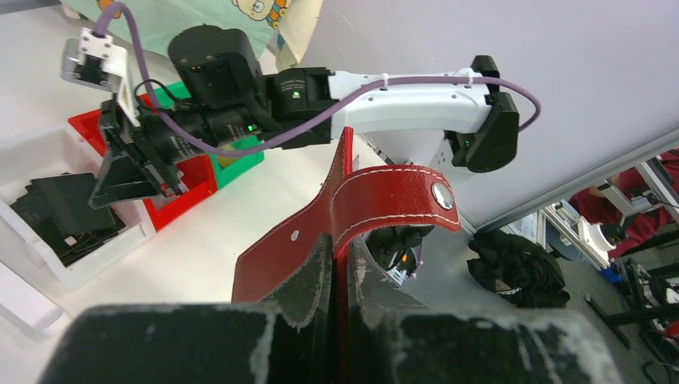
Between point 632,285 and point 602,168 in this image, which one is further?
point 632,285

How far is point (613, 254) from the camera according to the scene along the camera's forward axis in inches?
56.32

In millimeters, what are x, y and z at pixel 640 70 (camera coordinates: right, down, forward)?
(562, -233, 653)

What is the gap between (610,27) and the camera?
0.634 metres

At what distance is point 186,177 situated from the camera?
22.40 inches

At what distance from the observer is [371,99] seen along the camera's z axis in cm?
36.7

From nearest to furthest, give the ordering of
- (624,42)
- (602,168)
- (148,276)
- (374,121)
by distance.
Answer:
(374,121), (148,276), (624,42), (602,168)

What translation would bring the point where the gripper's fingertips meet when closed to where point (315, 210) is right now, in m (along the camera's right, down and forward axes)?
(-0.011, -0.011, 0.006)

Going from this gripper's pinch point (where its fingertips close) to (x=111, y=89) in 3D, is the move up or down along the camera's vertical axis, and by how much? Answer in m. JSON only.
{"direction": "up", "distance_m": 0.109}

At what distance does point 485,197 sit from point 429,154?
19.1cm

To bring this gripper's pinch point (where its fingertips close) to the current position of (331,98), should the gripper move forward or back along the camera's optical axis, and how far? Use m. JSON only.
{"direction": "forward", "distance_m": 0.216}

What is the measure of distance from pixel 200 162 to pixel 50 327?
0.272m

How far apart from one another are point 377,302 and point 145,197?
0.385 metres

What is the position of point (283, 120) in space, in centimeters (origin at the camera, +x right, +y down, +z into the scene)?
(-6.4, -7.5, 35.8)

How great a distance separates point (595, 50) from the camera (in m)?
0.661

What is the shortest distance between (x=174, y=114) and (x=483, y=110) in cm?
32.7

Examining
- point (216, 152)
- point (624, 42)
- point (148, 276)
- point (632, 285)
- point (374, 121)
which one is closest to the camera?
point (216, 152)

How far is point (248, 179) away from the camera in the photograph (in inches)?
25.61

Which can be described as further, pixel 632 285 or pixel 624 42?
pixel 632 285

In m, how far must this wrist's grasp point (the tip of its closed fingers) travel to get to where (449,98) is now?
0.281

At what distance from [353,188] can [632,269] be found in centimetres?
501.2

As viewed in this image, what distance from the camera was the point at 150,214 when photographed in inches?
18.49

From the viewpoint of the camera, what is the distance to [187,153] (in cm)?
36.0

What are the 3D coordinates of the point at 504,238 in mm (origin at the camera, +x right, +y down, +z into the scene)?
(432, 125, 934)

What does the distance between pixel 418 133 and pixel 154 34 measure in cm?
63.0

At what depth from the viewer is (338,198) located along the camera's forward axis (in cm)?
12.1

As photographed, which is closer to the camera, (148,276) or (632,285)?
(148,276)
